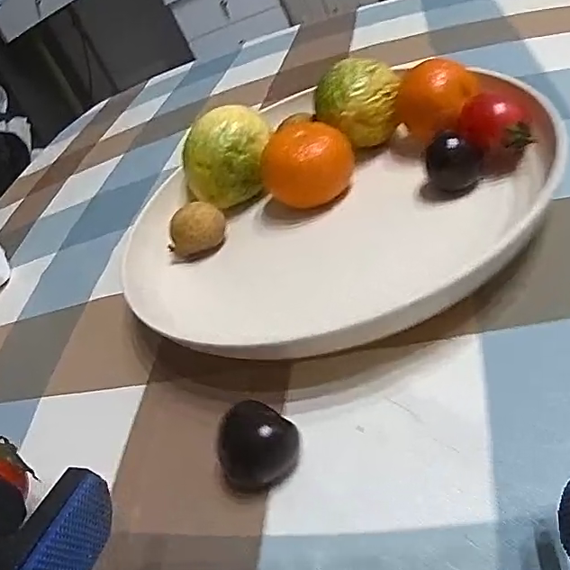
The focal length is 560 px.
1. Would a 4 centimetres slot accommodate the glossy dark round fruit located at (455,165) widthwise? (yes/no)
Yes
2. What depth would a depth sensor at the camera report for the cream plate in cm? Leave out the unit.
21.6
